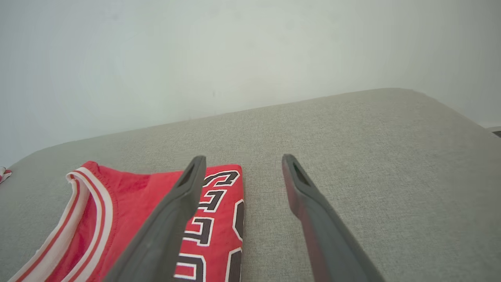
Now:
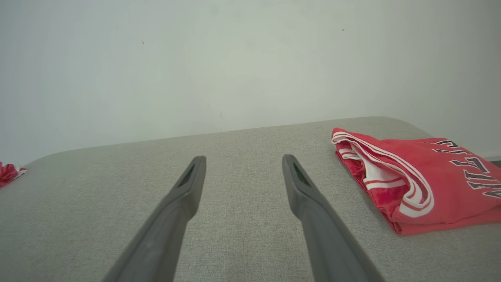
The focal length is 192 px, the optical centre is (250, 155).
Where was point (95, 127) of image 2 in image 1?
[80, 117]
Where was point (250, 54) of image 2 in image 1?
[240, 19]
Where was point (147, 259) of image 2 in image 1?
on the gripper
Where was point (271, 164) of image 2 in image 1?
[267, 158]
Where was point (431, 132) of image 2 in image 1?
[447, 101]
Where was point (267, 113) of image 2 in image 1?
[265, 89]
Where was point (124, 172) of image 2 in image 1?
hidden
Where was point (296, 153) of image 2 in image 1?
[297, 142]
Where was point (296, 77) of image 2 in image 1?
[295, 45]
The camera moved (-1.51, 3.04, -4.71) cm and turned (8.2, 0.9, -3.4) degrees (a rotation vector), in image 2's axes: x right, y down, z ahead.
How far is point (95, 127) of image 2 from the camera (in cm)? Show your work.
Same point in image 1: (80, 117)
Lens distortion: too large to triangulate
Depth by eye ≈ 68.0 cm
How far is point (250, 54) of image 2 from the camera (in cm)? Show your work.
Same point in image 1: (240, 19)
Lens distortion: small
Without the rotation = (240, 19) rotated by (-8.2, -0.9, 3.4) degrees = (245, 56)
Parallax in x = 245 - 250 = -5 px, too small to triangulate
Depth by eye ≈ 55.1 cm
